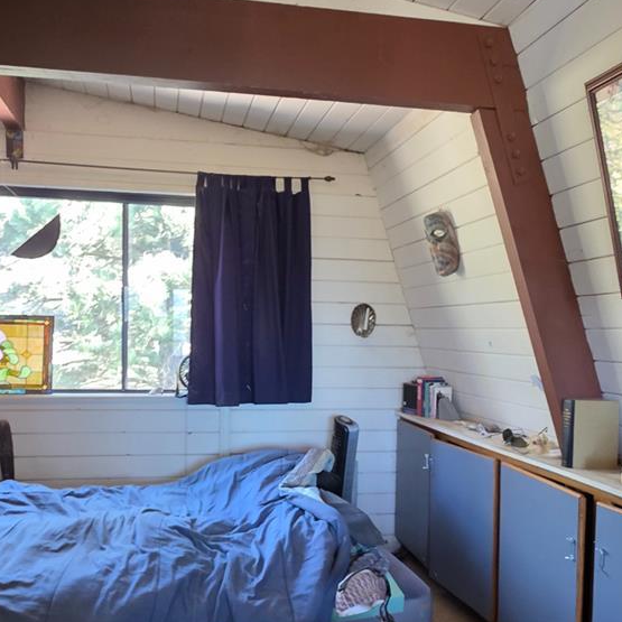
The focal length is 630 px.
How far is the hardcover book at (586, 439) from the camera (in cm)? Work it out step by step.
Opposite edges: (590, 399), (590, 470)
Actual size ~ 25.8 cm
Apparent size = 470 - 399 = 71 px
Distance from the camera = focal length * actual size / apparent size = 630 * 25.8 / 71 = 228.9 cm
